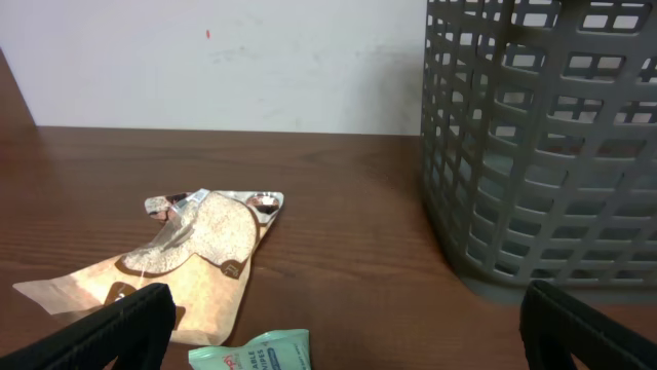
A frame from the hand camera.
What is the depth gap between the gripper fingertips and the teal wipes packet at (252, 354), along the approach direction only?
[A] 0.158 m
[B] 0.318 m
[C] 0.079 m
C

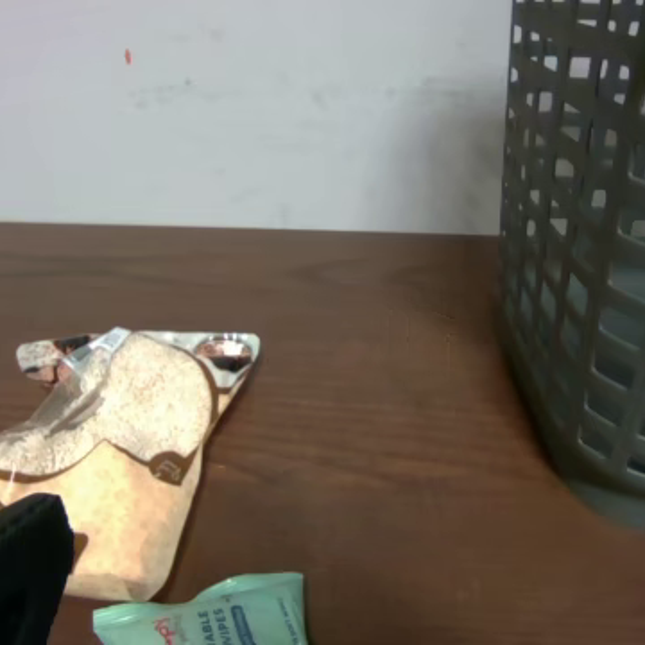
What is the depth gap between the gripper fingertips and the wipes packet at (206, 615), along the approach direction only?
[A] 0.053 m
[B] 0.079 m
B

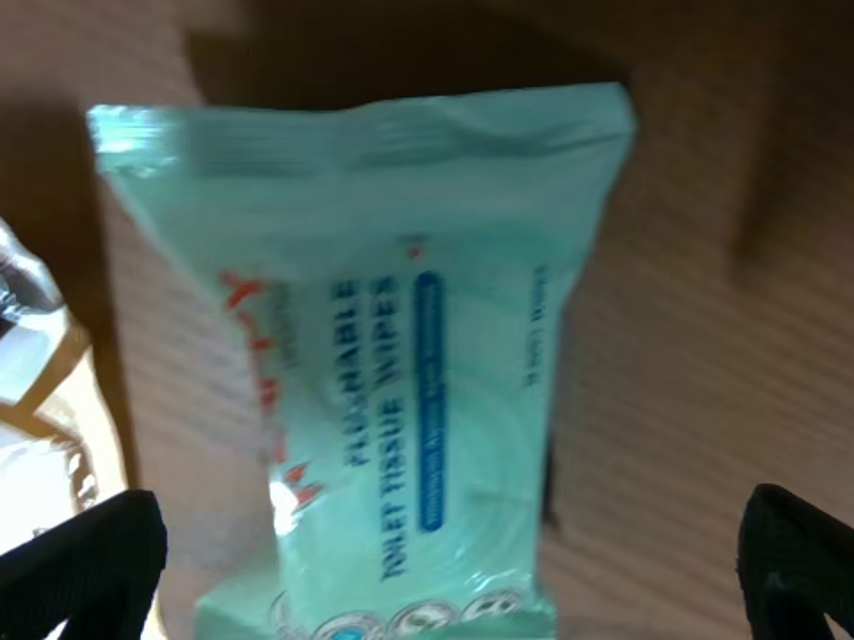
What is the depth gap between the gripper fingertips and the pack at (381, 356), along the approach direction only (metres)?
0.008 m

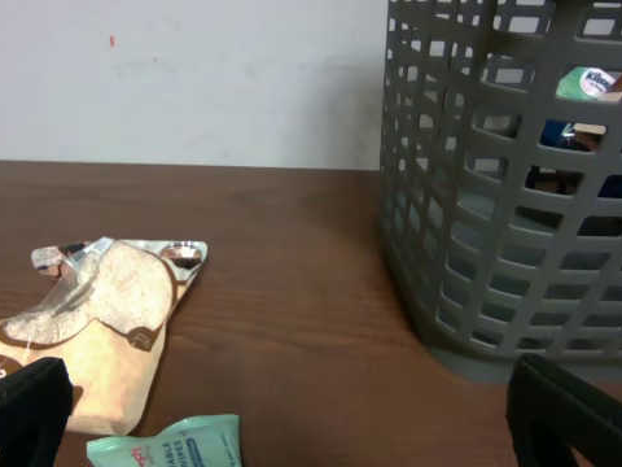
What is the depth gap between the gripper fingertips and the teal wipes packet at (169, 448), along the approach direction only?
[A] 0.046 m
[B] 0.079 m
B

